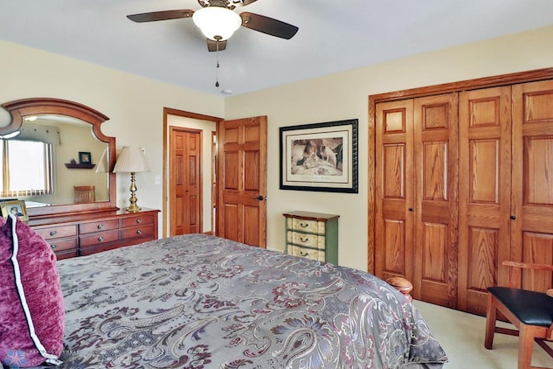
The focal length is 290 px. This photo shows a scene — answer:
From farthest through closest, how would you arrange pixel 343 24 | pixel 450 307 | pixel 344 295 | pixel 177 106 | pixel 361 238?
pixel 177 106, pixel 361 238, pixel 450 307, pixel 343 24, pixel 344 295

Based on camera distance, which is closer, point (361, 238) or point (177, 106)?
point (361, 238)

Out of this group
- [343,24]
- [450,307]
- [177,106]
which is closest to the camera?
[343,24]

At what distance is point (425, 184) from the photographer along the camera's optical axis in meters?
2.88

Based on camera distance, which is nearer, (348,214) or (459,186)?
(459,186)

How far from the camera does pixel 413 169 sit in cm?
294

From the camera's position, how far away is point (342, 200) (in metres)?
3.42

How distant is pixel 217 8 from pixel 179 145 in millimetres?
3877

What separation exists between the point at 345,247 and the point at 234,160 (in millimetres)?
2078

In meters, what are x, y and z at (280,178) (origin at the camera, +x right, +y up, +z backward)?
(0.06, 0.08, -3.97)

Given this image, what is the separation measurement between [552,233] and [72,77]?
463 centimetres

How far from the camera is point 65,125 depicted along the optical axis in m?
2.95

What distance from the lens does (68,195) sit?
295cm

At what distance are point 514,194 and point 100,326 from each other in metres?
3.05

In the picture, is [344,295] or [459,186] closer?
[344,295]

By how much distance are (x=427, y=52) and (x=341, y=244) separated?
2.22 meters

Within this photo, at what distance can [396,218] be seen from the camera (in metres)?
3.07

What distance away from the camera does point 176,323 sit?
3.28 ft

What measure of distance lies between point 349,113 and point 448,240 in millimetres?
1694

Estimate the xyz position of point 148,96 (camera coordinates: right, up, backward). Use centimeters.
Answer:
(-161, 110, -362)

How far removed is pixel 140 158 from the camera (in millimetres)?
3213

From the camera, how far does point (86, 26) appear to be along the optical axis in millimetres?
2340

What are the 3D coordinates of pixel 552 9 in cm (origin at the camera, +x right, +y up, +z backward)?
(200, 127, -209)
